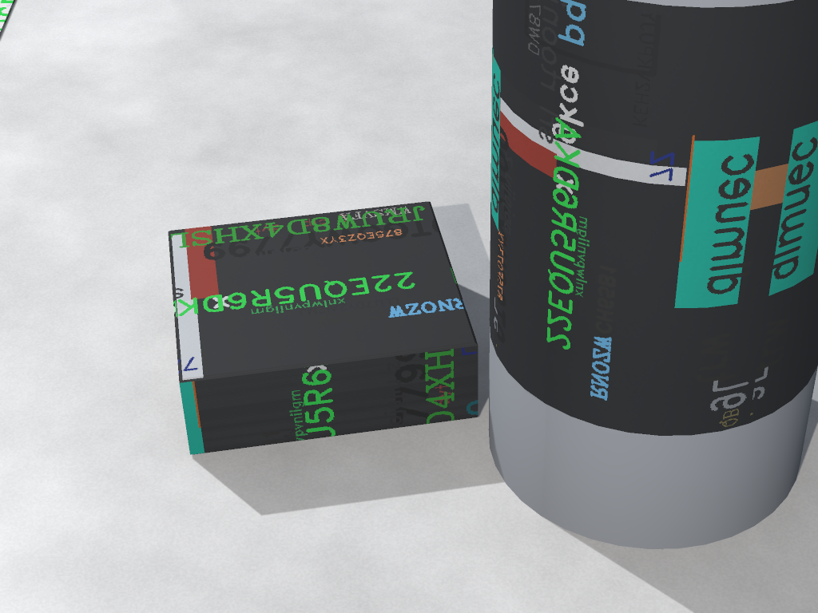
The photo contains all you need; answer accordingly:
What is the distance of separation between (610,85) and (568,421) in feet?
0.319

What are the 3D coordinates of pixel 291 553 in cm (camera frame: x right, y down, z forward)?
(-3.1, 6.5, 39.7)

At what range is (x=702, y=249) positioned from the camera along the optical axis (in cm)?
33.7

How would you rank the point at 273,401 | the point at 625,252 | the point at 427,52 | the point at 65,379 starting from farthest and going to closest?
1. the point at 427,52
2. the point at 65,379
3. the point at 273,401
4. the point at 625,252

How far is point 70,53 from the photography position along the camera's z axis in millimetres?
626

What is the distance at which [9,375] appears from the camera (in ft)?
1.505

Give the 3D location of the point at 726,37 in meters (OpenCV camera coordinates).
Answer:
(0.064, -0.055, 0.305)

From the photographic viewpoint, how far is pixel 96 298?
0.489 m

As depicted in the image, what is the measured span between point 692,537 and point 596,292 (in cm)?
8.2

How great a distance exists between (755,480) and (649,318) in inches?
2.62

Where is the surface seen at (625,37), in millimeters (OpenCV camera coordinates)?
(45, -55, 310)

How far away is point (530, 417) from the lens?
38.9cm

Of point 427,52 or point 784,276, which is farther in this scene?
point 427,52

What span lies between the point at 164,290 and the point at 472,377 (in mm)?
120

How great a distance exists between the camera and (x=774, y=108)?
318 mm

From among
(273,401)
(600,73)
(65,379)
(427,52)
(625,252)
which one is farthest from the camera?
(427,52)

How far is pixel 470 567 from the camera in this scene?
392mm

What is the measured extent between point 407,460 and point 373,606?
5.4 centimetres

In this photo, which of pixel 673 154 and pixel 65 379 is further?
pixel 65 379

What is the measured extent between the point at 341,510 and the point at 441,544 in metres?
0.030

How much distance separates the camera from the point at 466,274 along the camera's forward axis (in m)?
0.495

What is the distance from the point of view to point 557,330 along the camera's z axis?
36.5 cm
